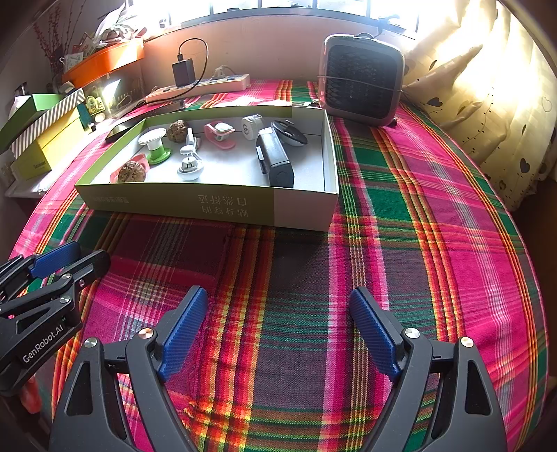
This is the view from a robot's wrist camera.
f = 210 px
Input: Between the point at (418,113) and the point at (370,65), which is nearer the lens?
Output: point at (370,65)
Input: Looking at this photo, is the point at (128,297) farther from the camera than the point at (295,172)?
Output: No.
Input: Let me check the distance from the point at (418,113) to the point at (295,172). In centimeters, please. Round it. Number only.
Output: 42
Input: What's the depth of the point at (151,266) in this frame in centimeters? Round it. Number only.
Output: 13
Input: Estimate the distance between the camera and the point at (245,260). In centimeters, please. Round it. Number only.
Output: 13
